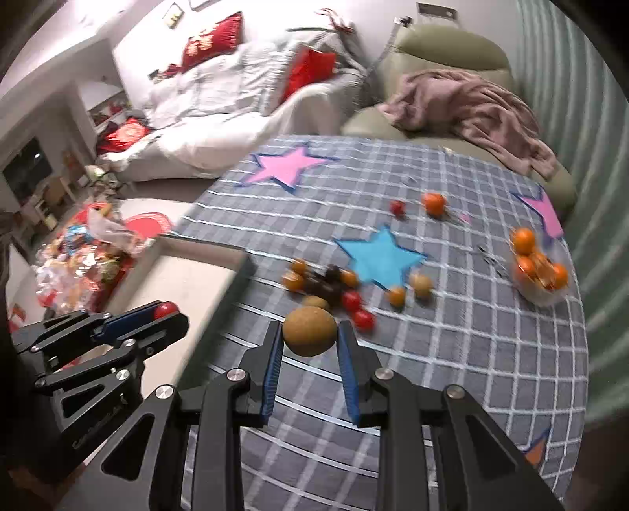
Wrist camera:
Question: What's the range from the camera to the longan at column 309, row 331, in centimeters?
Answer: 10.6

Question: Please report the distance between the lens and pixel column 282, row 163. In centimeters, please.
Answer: 50.8

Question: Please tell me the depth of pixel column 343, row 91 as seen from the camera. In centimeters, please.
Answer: 83.0

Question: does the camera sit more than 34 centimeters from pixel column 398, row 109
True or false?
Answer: true

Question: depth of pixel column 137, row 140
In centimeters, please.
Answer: 173.0

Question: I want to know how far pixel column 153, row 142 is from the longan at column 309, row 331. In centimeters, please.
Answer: 205.7

